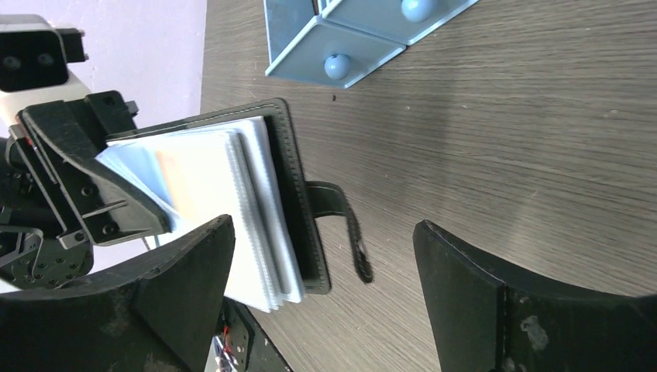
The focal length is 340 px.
**Give the straight-line distance between the card holder at pixel (313, 199) and the tool tip. Answer in a sentence.**
The card holder at pixel (313, 199) sits 0.017m from the gripper's fingertips.

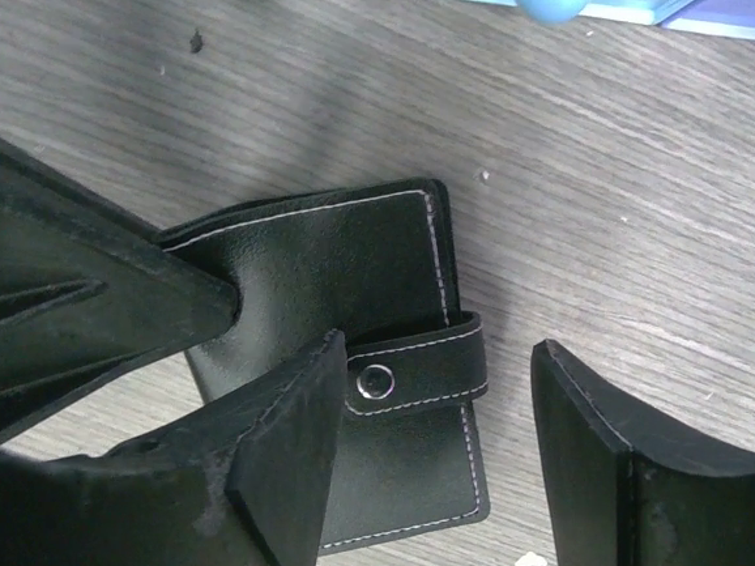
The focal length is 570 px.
**Give the straight-line distance between the wallet at pixel (332, 256) and the tool tip. Answer in a sentence.**
The wallet at pixel (332, 256) sits 0.036m from the gripper's fingertips.

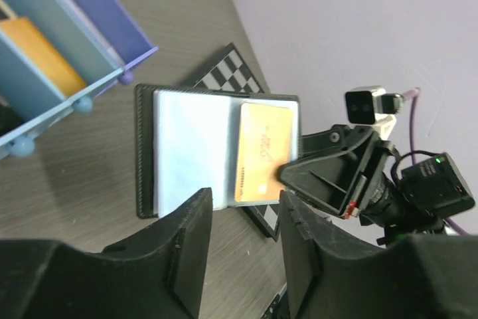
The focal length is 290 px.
**Give the straight-line distance between the orange-gold credit card at pixel (266, 119) and the tool tip. Answer in a sentence.**
The orange-gold credit card at pixel (266, 119) sits 0.119m from the gripper's fingertips.

